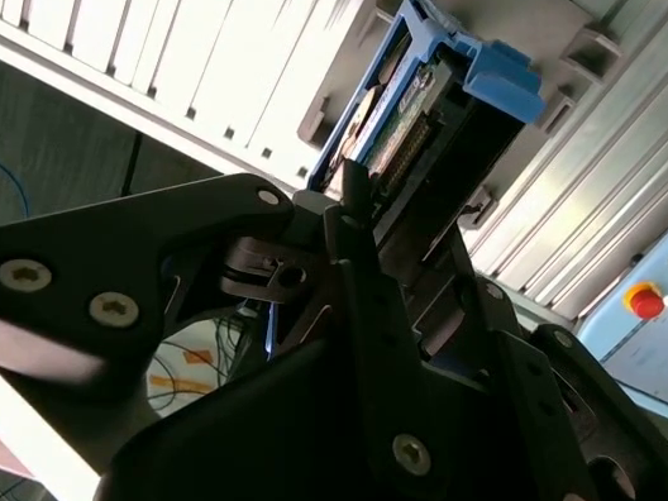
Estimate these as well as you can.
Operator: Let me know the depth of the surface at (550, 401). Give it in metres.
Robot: ~0.087 metres
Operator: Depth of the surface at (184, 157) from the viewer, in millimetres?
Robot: ~1405 millimetres
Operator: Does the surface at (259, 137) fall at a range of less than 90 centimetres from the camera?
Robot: yes
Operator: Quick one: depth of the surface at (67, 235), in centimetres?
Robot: ~8.0 centimetres
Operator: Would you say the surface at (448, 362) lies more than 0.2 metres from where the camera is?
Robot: no
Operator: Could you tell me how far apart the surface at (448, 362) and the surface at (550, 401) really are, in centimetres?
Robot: ~3.2 centimetres
